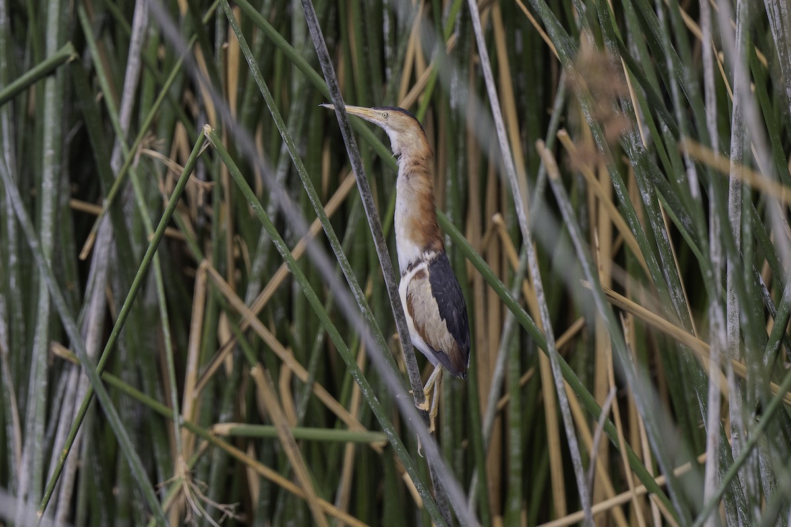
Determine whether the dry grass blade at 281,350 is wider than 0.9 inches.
No.
